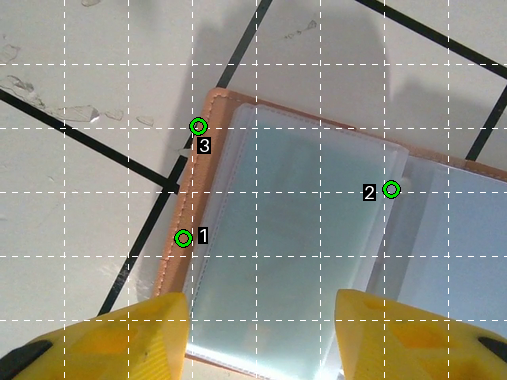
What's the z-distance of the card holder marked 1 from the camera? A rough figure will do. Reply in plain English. The estimated depth of the card holder marked 1 from the camera is 5 inches.
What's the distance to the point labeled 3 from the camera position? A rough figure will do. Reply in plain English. Looking through the camera, the point labeled 3 is about 5 inches away.
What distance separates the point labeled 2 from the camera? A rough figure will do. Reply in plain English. In this image, the depth of the point labeled 2 is roughly 5 inches.
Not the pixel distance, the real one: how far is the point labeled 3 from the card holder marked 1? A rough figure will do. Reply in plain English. A straight line from the point labeled 3 to the card holder marked 1 would be 2 inches long.
